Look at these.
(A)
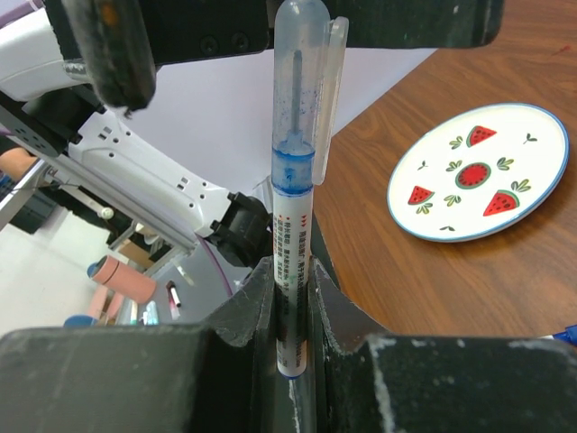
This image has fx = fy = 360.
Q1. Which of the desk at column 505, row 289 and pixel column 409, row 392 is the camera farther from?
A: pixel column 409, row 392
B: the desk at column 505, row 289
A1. B

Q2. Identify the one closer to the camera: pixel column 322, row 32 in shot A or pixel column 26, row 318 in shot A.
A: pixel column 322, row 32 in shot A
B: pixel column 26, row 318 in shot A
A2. A

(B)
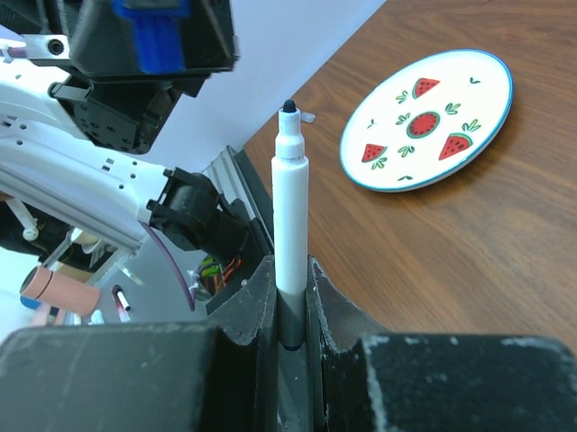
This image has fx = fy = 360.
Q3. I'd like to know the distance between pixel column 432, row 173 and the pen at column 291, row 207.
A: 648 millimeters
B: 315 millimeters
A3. B

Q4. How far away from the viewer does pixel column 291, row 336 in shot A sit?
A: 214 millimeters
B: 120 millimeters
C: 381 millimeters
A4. B

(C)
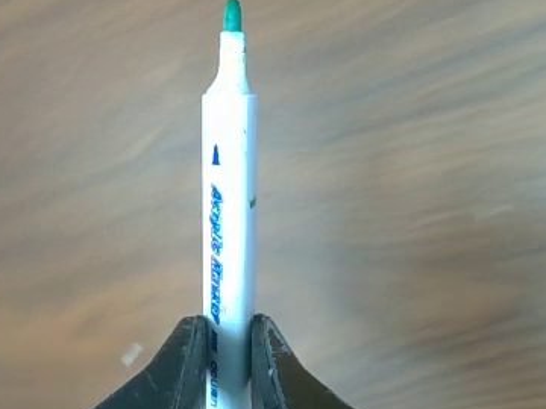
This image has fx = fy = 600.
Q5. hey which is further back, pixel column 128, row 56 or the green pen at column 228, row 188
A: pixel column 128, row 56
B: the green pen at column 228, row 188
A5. A

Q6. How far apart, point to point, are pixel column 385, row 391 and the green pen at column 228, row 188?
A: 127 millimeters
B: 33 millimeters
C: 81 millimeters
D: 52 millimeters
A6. A

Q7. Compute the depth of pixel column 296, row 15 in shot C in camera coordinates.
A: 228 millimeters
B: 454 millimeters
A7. A

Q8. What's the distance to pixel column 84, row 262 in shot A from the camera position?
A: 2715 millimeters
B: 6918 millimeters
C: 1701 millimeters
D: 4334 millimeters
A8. A

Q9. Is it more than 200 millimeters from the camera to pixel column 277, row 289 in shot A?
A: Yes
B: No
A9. B

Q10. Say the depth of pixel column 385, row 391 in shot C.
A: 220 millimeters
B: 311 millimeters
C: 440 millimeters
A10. A

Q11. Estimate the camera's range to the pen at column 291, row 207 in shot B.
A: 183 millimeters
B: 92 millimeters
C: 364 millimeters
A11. B

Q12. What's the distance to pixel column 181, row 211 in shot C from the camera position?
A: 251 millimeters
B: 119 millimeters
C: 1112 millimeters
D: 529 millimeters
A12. A

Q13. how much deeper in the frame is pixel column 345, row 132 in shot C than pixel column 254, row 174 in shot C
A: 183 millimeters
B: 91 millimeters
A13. B

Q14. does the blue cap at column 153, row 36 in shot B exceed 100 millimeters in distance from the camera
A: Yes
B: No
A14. B

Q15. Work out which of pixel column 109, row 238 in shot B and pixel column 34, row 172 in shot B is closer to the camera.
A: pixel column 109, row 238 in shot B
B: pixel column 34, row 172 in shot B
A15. B

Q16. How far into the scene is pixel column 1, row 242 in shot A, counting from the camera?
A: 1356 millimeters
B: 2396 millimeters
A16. B

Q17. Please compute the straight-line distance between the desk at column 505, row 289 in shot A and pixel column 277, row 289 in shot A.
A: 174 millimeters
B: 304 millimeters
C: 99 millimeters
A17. B

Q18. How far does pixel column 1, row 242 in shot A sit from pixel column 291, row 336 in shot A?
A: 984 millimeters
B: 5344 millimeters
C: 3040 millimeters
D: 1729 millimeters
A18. C

